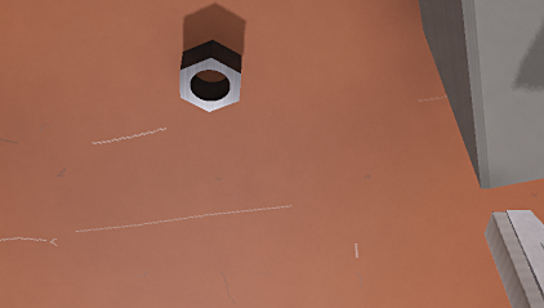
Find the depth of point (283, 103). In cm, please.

approx. 18 centimeters

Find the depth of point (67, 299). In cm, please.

approx. 25 centimeters

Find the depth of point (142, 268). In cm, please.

approx. 23 centimeters

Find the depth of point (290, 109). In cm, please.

approx. 18 centimeters

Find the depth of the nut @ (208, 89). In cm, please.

approx. 17 centimeters

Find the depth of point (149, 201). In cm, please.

approx. 21 centimeters

